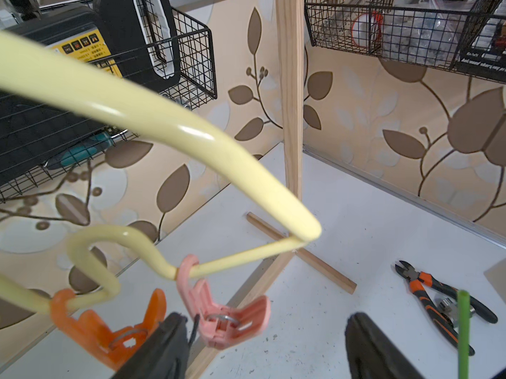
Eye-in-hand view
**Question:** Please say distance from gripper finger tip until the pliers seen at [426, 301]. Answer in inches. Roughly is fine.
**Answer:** 17

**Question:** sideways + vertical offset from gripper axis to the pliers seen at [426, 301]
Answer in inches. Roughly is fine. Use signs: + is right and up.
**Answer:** 11, -10

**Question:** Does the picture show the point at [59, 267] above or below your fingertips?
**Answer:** above

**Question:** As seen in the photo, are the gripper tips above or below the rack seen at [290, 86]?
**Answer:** below

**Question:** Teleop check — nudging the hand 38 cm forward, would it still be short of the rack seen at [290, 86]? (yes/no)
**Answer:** no

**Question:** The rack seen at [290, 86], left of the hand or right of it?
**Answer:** right

